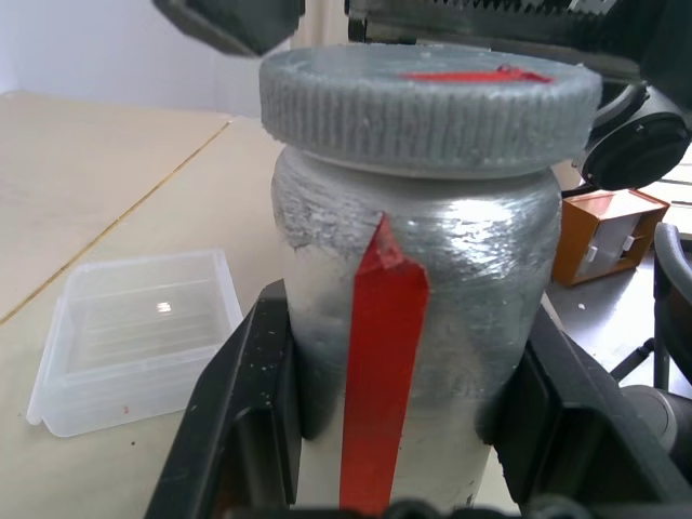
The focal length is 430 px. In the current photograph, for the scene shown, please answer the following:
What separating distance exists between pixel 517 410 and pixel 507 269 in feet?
0.088

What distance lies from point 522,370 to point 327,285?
35 millimetres

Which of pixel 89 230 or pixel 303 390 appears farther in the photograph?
pixel 89 230

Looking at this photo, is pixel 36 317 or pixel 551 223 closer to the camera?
pixel 551 223

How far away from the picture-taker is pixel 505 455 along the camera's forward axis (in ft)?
0.243

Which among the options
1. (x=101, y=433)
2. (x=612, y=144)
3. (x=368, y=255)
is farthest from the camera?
(x=612, y=144)

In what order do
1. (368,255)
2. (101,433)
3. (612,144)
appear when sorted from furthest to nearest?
(612,144), (101,433), (368,255)

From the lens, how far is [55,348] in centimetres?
18.4

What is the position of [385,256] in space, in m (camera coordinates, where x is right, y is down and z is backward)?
(0.005, -0.001, -0.055)

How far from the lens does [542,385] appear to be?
6.3 cm

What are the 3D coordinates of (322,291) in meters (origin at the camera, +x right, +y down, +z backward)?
(-0.003, 0.004, -0.061)

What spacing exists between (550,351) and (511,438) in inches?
0.66

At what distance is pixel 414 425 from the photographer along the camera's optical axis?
0.217 ft

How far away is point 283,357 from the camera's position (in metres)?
0.067

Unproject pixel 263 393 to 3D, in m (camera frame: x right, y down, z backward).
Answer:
(-0.012, 0.019, -0.061)

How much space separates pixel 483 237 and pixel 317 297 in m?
0.025

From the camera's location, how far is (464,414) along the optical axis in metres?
0.067

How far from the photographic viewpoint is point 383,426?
0.214ft

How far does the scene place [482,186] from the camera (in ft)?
0.179

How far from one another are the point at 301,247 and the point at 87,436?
19.2 cm

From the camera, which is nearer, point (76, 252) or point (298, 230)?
point (298, 230)

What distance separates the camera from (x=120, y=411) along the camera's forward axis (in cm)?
17.5
